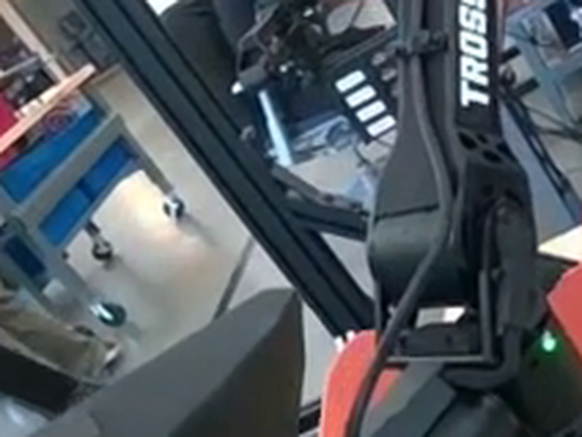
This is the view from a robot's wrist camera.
Q1. Is pixel (577,116) nearer to the camera than pixel (188,103), or the other way round?
A1. pixel (188,103)

Q2. Is pixel (402,309) nearer to the camera than pixel (251,210), or the other way round?
A2. pixel (402,309)

Q3. Is pixel (525,333) nearer to the camera than pixel (350,39), or the other way round?
A3. pixel (525,333)

Q4. What's the distance to pixel (572,210) from the camera position? (Unit: centimeters) Round it. Digits only.
A4. 212

Q5. Length of the straight line joining pixel (350,39) and pixel (572,210)? (Unit: centimeters) Round it. Digits only.
A5. 69

Q6. I need the actual distance from pixel (525,333) to pixel (188,103), not the on-screen one. (Unit: centimeters) Round it. Digits only.
A6. 37

